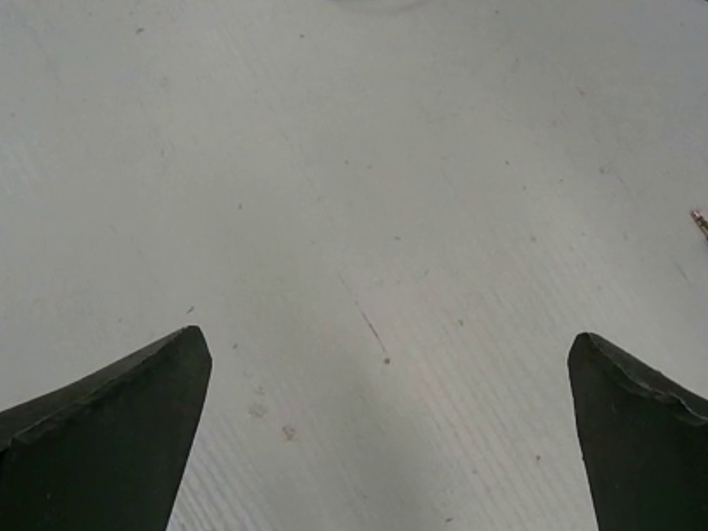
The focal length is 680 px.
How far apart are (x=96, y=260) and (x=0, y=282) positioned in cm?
3.8

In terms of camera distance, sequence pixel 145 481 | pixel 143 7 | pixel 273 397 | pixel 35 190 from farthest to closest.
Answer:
pixel 143 7 > pixel 35 190 > pixel 273 397 > pixel 145 481

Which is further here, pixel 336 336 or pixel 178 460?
pixel 336 336

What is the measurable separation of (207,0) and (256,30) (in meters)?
0.027

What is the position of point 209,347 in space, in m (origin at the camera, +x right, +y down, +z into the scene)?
(-0.058, 0.033, 0.280)

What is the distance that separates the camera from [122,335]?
28.1 cm

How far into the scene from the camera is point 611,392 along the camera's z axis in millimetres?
119

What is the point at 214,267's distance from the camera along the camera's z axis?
0.289 m

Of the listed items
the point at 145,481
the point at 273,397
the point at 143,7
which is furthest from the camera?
the point at 143,7

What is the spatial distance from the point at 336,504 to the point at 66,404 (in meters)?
0.181

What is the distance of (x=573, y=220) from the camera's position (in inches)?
11.69

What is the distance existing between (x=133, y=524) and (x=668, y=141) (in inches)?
11.19

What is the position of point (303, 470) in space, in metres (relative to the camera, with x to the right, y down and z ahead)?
(-0.019, 0.080, 0.268)

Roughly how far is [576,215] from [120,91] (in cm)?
20.8

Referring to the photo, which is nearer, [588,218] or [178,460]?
[178,460]

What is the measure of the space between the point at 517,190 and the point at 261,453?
0.511ft

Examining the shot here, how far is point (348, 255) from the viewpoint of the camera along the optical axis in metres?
0.291

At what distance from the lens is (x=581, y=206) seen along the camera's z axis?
0.980 feet

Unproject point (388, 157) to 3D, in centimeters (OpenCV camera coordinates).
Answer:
(1.6, -4.8, 30.3)

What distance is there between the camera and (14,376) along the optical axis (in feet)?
0.906

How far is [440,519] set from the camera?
0.264 metres

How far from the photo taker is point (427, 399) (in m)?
0.276

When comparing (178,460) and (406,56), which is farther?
(406,56)
